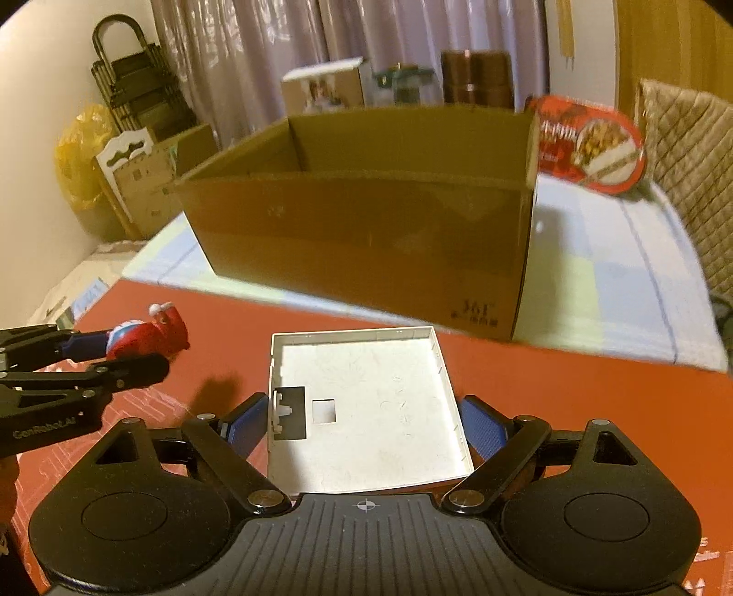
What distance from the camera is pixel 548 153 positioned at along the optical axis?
42.5cm

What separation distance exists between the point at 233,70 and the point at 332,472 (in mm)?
1840

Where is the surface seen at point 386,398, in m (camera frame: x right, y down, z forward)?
(0.009, 0.034, 0.141)

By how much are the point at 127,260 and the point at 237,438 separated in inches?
54.88

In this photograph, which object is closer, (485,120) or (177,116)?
(485,120)

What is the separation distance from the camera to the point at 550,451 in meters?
0.079

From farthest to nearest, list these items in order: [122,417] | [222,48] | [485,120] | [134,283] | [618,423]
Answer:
[222,48]
[134,283]
[485,120]
[122,417]
[618,423]

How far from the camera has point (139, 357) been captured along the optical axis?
167mm

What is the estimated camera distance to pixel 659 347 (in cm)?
21.1

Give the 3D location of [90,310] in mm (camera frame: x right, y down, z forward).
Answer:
(-424, -11, 405)

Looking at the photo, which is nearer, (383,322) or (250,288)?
(383,322)

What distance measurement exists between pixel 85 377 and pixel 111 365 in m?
0.021

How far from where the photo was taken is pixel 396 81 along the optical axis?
0.427 m

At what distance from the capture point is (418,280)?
0.249m

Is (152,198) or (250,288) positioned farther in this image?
(152,198)

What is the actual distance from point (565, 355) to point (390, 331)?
0.160 m

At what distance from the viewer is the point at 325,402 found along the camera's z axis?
13.9 cm

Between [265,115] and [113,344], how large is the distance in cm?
168.2

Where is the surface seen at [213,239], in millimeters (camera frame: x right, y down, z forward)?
(-161, -82, 332)

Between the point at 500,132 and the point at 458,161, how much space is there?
2.53 inches

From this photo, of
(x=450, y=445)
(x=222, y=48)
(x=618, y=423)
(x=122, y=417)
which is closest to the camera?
(x=450, y=445)

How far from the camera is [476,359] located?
0.248 metres

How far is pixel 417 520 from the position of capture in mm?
52
